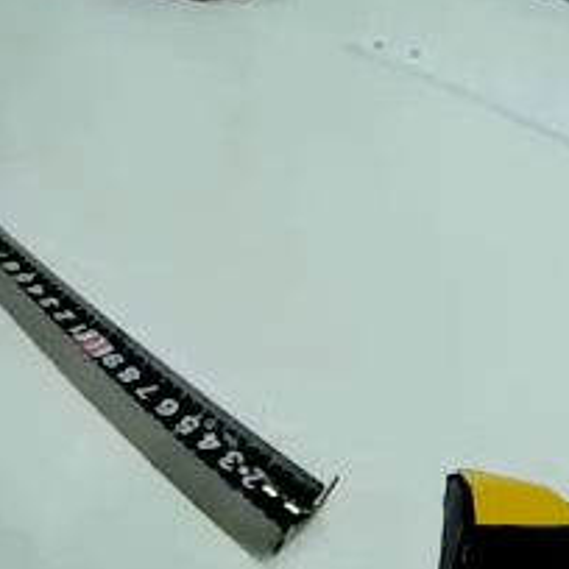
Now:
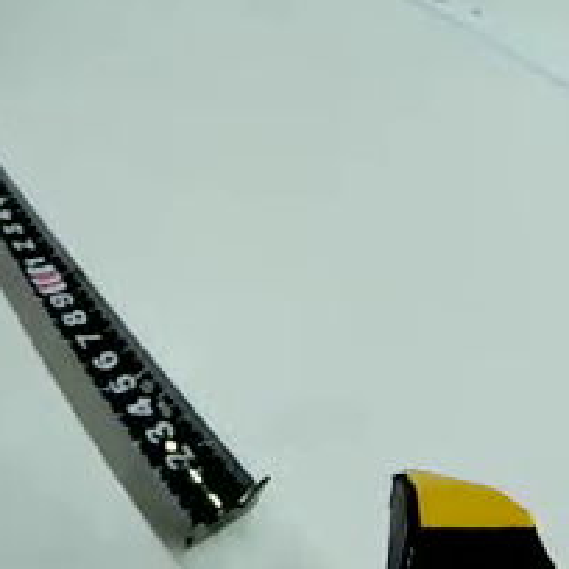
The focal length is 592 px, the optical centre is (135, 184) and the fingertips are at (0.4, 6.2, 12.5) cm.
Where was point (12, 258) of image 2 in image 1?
[57, 327]
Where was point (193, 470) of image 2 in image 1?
[266, 486]
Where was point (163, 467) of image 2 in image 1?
[242, 488]
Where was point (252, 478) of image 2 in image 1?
[321, 482]
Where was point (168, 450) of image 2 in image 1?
[242, 474]
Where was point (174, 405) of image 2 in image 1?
[239, 436]
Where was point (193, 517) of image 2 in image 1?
[281, 524]
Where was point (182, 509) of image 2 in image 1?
[268, 519]
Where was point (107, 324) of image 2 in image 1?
[160, 376]
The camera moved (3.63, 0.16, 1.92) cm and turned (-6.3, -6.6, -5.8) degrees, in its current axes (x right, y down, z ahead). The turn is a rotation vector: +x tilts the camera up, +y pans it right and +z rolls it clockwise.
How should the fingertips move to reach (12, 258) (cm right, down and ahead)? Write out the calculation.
Same point in image 1: (57, 327)
Lens distortion: small
Corrected for the turn = (57, 327) rotated by (6.3, 6.6, 5.8) degrees = (116, 254)
Shift in x = 116 - 12 = 104 px
Pixels from centre = 116 - 135 = -19 px
Depth = (focal length × move right - pixels from centre × move ahead) / shift = (592 × 3.63 - (-19) × 1.92) / 104 = (2148.96 - (-36.48)) / 104 = 2185.44 / 104 = 21.0 cm
Right of the camera = (x - centre x) × depth / focal length = (12 - 135) × 21.0 / 592 = -4.4 cm
Down from the camera = (y - centre y) × depth / focal length = (258 - 184) × 21.0 / 592 = 2.6 cm
From the fingertips = (right, down, depth) - fingertips = (-4.4, 2.6, 21.0) - (0.4, 6.2, 12.5) = (-4.8, -3.6, 8.5) cm
Between the fingers? no
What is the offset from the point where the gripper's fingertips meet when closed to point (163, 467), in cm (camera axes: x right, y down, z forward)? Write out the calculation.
Same point in image 1: (242, 488)
Lens distortion: large, but it has little effect on this depth
Corrected for the turn = (242, 488) rotated by (6.3, 6.6, 5.8) degrees = (279, 428)
Shift in x = 279 - 163 = 116 px
Pixels from centre = 279 - 135 = 144 px
Depth = (focal length × move right - pixels from centre × move ahead) / shift = (592 × 3.63 - 144 × 1.92) / 116 = (2148.96 - 276.48) / 116 = 1872.48 / 116 = 16.1 cm
Right of the camera ≈ 0.8 cm
Down from the camera ≈ 8.4 cm
From the fingertips = (right, down, depth) - fingertips = (0.8, 8.4, 16.1) - (0.4, 6.2, 12.5) = (0.4, 2.2, 3.6) cm
Between the fingers? no
